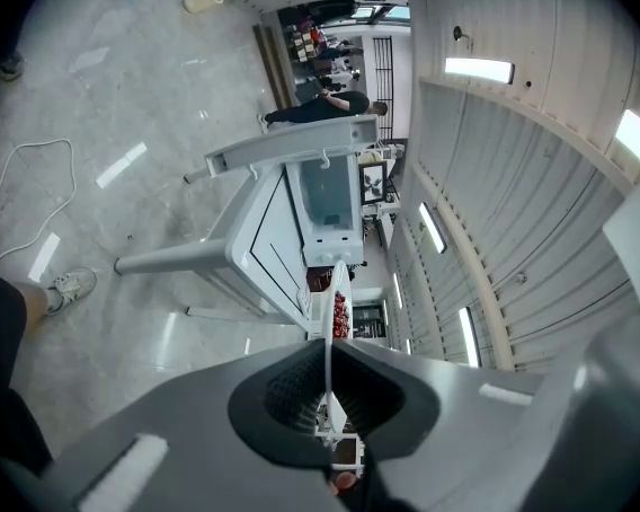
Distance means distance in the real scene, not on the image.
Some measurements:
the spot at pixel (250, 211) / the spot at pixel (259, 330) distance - 1.64 m
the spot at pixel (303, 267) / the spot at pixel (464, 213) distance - 2.83 m
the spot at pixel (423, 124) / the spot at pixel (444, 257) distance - 2.84 m
